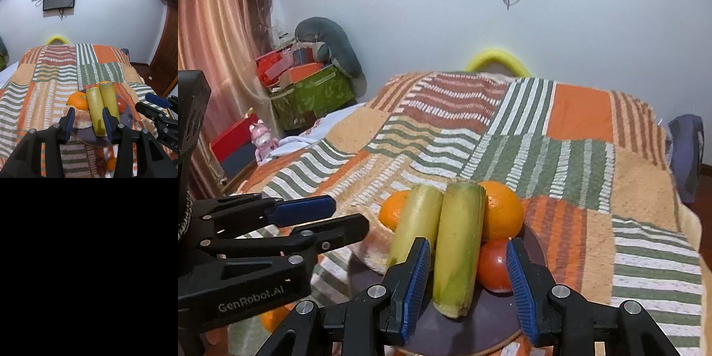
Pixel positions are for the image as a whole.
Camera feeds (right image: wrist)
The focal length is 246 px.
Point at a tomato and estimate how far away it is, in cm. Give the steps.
Position in the image: (493, 269)
Edges: (492, 240), (495, 293)
Size in the image = √((495 − 492)² + (293 − 240)²) = 53 px
Real size ≈ 4.6 cm
Distance = focal length × real size ÷ size in the image = 246 × 4.6 ÷ 53 = 21.4 cm
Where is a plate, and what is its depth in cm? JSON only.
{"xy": [473, 335], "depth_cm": 17.3}
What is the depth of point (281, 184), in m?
0.318
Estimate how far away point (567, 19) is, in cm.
87.7
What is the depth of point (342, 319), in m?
0.064
